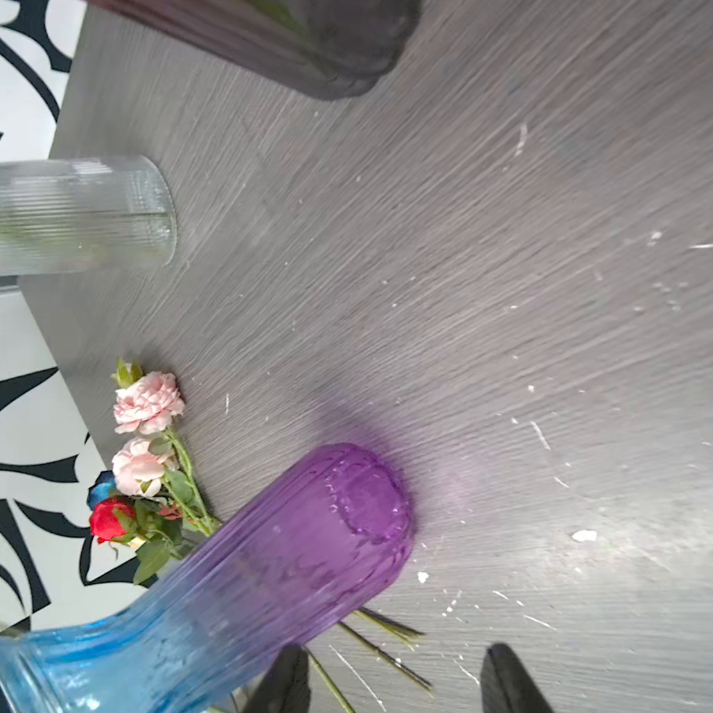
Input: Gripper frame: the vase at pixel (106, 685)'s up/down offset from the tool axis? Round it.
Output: You need 11cm down.
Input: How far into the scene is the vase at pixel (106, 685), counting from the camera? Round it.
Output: Close to 21cm.
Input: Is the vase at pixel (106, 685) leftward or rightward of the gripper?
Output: Easy: left.
